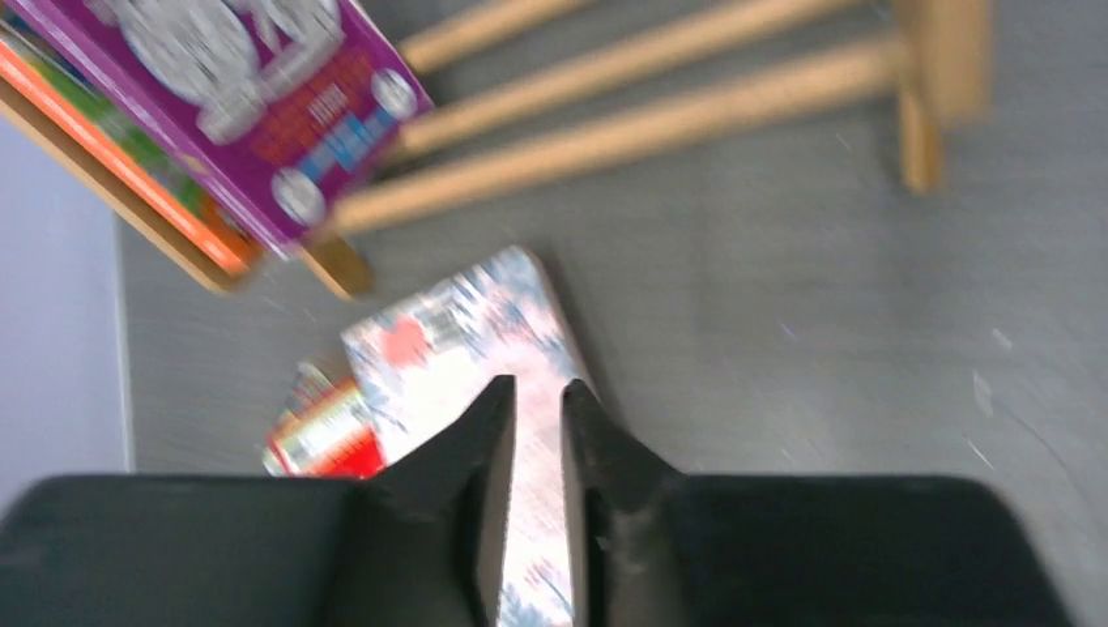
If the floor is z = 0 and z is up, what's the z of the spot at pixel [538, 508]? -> 4.2 centimetres
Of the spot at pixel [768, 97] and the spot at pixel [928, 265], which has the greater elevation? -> the spot at pixel [768, 97]
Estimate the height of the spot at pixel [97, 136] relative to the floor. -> 17.3 centimetres
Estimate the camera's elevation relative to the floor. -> 29.8 centimetres
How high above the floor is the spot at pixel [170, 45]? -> 16.7 centimetres
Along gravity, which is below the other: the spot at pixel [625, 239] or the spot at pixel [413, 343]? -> the spot at pixel [625, 239]
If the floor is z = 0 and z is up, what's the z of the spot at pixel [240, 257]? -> 12.1 centimetres
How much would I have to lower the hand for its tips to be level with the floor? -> 17.0 centimetres
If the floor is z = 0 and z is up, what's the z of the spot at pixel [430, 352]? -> 4.6 centimetres
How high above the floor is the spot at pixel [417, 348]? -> 4.7 centimetres
